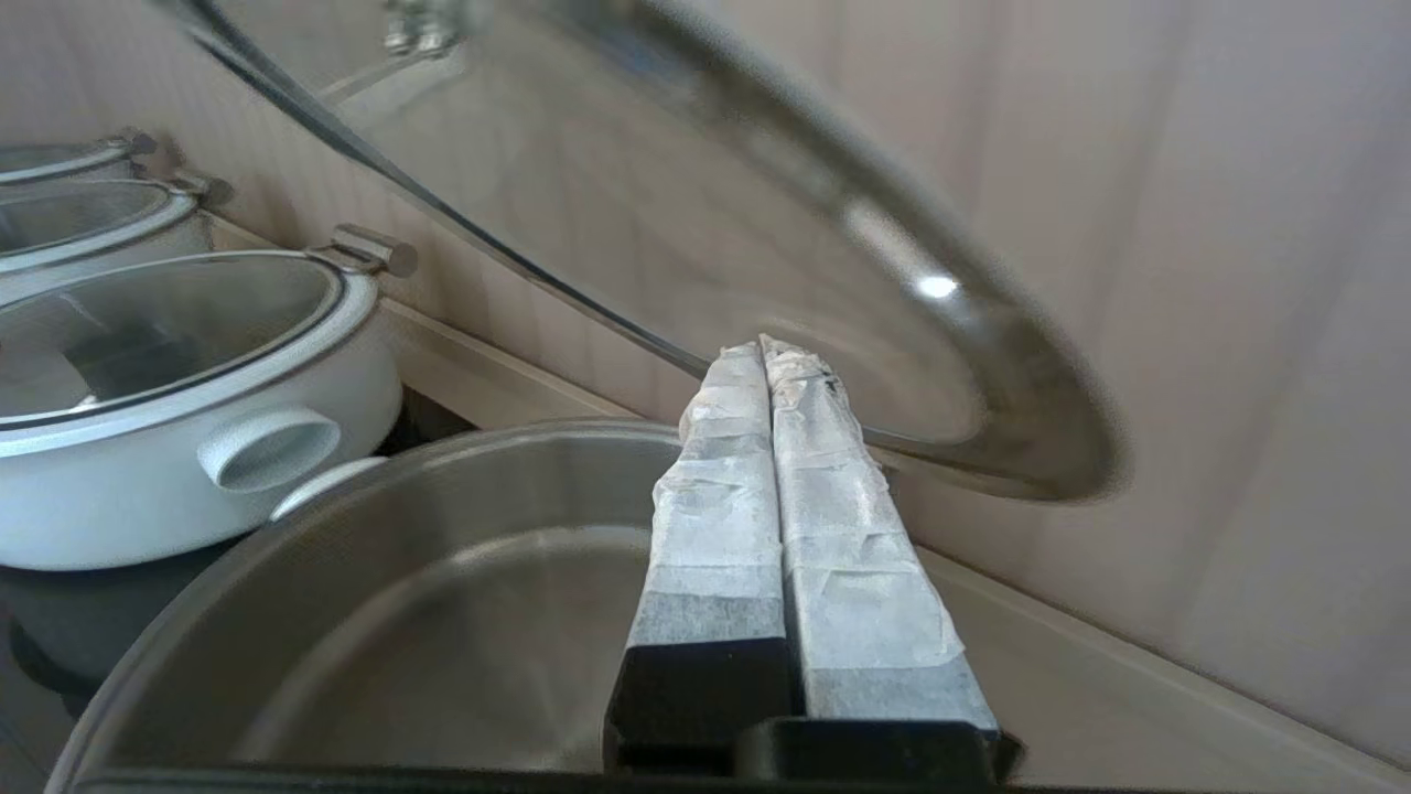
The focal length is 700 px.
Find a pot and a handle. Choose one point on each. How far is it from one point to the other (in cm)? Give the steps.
Pot: at (399, 635), depth ≈ 36.3 cm
Handle: at (271, 444), depth ≈ 46.2 cm
Gap across the image ≈ 16.0 cm
Depth gap = 46.2 - 36.3 = 9.9 cm
Distance = sqrt(gap across the image^2 + depth gap^2) = sqrt(16.0^2 + 9.9^2) = 18.8 cm
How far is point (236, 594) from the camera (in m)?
0.306
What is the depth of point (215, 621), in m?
0.298
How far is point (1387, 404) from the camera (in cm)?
25.6
